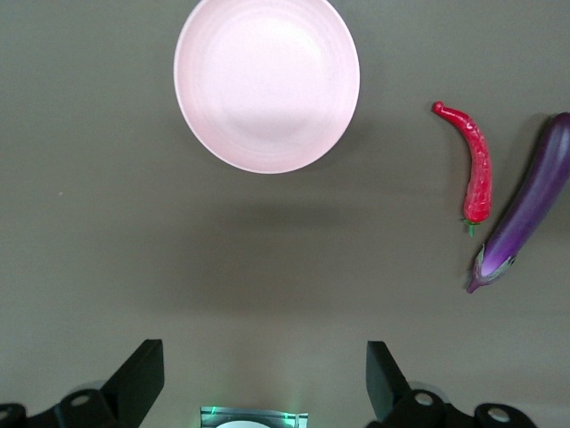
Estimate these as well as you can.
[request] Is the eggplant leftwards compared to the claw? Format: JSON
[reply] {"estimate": false}
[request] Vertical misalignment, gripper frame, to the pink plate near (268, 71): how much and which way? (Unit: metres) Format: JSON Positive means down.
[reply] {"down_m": -0.203}
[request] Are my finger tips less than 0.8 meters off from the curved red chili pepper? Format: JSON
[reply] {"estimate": true}
